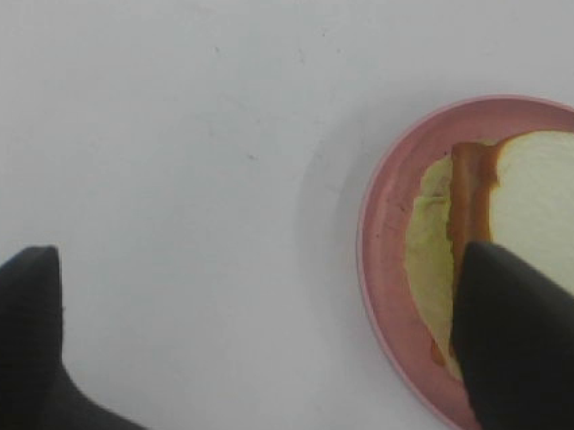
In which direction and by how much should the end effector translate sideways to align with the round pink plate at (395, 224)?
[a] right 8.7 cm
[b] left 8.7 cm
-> a
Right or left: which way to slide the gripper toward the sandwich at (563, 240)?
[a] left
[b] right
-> b
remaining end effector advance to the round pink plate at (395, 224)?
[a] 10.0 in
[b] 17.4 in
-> a
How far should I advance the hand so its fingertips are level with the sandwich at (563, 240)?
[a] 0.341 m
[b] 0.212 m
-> b
